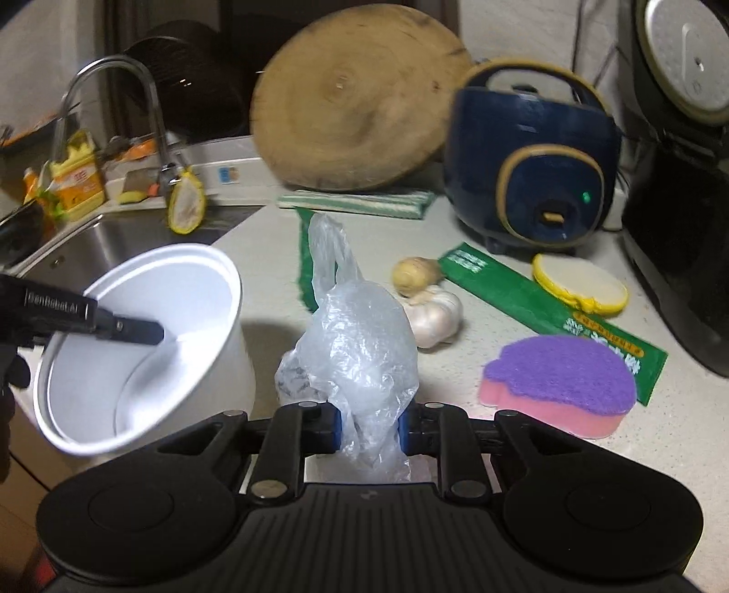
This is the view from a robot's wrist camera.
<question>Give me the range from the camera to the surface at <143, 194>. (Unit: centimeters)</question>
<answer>roughly 70.0 centimeters</answer>
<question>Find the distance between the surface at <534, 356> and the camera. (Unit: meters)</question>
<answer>roughly 0.205 meters</answer>
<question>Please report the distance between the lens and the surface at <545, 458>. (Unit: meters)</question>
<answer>roughly 0.061 meters</answer>
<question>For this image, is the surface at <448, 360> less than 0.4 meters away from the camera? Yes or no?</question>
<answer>yes</answer>
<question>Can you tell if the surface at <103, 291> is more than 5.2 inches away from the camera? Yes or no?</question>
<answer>yes</answer>
